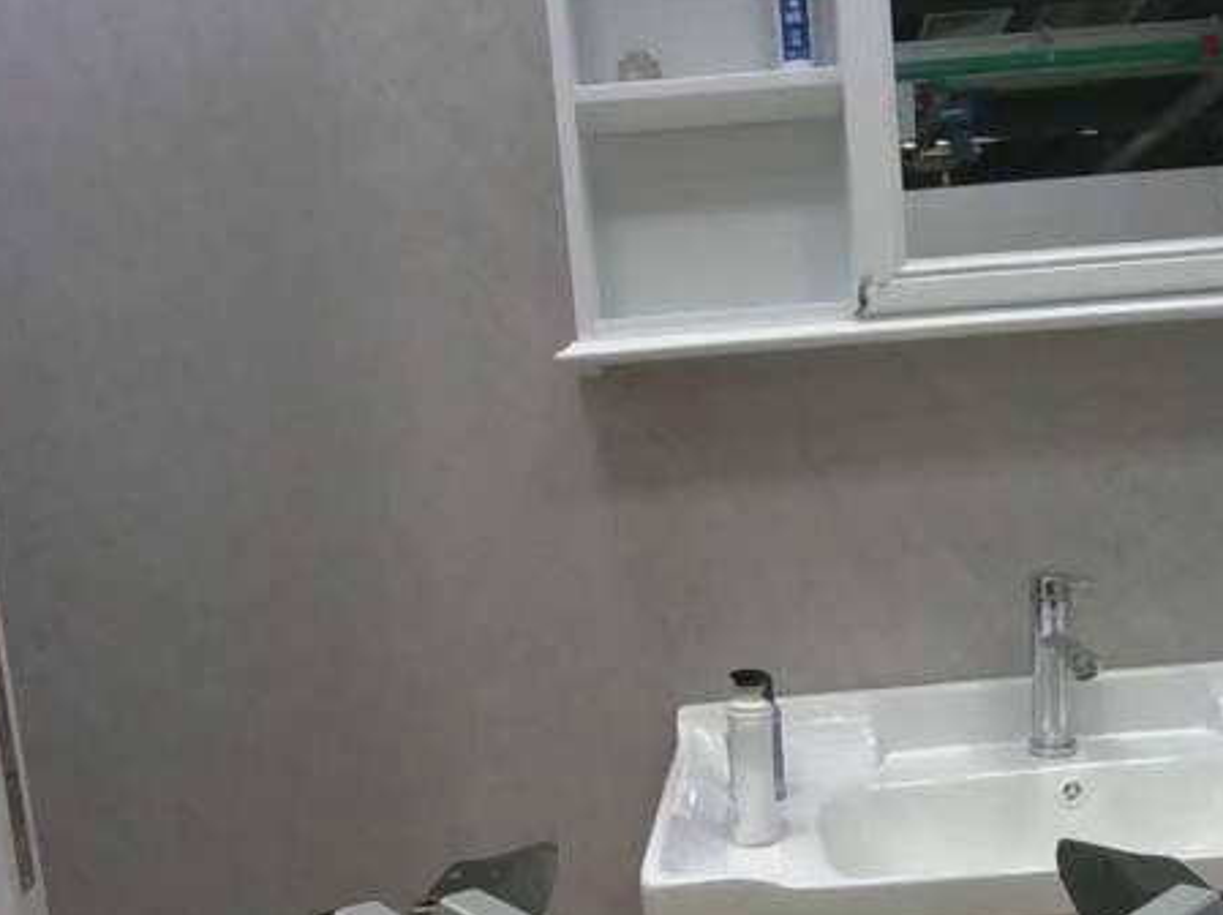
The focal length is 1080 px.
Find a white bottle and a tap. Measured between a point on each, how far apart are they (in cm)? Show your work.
White bottle: pixel (753, 731), depth ≈ 88.8 cm
Tap: pixel (1066, 663), depth ≈ 110.1 cm
Difference in the image plane ≈ 32.4 cm
Depth difference = 110.1 − 88.8 = 21.3 cm
Distance = √(difference in the image plane² + depth difference²) = √(32.4² + 21.3²) = 38.8 cm
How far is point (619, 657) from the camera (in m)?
1.17
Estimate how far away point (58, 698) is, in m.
1.19
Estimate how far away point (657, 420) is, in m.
1.14
